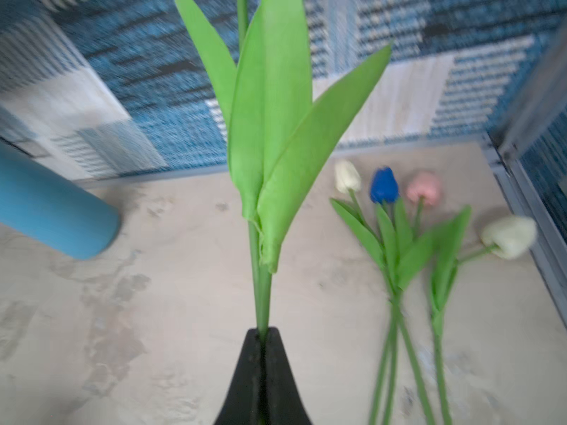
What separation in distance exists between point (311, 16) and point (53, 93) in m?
0.41

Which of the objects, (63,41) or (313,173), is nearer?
(313,173)

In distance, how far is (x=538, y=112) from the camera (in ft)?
1.08

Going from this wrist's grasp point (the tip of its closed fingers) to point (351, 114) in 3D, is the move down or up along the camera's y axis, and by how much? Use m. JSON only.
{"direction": "up", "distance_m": 0.085}

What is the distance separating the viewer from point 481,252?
10.82 inches

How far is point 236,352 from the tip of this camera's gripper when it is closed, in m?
0.22

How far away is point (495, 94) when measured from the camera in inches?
13.25

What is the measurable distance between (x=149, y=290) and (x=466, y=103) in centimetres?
51.1

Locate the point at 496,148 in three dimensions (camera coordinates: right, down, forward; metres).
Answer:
(0.300, -0.086, 0.369)

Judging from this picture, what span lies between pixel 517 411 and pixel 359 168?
27.6 centimetres

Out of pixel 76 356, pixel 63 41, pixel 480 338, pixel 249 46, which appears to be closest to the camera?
pixel 249 46

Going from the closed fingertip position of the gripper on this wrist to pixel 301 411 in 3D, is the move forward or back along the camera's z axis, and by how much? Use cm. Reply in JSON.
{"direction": "back", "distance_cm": 3.4}

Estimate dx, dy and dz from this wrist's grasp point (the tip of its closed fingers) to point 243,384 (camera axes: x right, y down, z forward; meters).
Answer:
(-0.002, -0.005, -0.028)

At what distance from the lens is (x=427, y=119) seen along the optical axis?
0.37m

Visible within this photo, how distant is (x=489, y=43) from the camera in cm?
28.9

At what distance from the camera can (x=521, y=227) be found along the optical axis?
0.26 meters

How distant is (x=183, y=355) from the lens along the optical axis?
291 mm

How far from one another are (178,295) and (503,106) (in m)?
0.51

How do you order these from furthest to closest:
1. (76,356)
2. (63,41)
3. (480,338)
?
(76,356), (63,41), (480,338)

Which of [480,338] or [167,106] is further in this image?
[167,106]

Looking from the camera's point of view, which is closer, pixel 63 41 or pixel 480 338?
pixel 480 338

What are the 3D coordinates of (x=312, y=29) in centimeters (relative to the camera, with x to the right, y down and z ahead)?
(3.2, -19.8, 27.8)

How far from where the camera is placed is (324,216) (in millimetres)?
343

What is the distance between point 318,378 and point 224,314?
0.420 ft

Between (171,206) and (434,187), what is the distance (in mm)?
393

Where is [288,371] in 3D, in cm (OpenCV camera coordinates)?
(0.1, 4.5, 7.3)

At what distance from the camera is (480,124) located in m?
0.37
